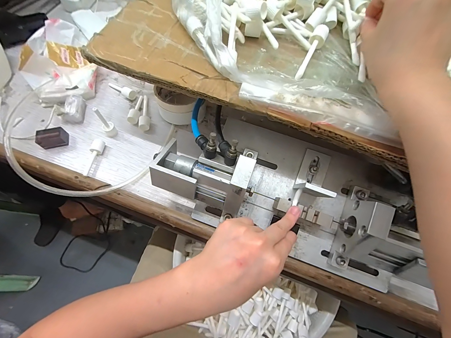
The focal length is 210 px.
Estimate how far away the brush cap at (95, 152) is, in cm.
35.2
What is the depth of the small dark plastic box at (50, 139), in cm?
36.1
